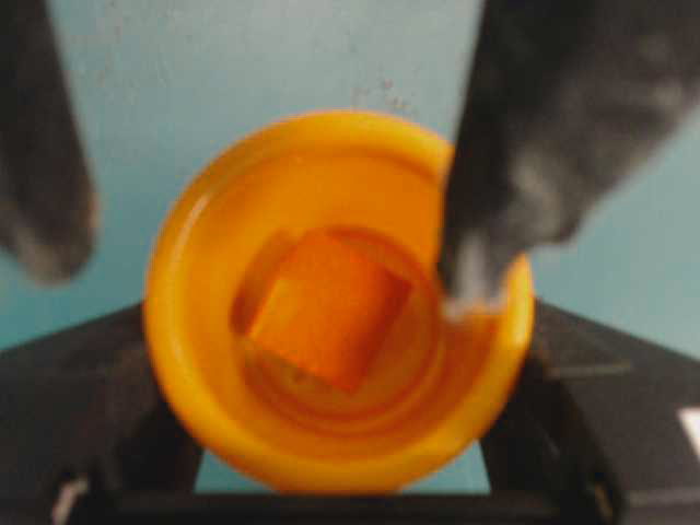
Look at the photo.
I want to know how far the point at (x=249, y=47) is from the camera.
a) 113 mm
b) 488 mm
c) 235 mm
c

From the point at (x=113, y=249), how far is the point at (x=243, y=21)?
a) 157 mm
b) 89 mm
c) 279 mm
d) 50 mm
b

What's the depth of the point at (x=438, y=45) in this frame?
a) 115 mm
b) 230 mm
b

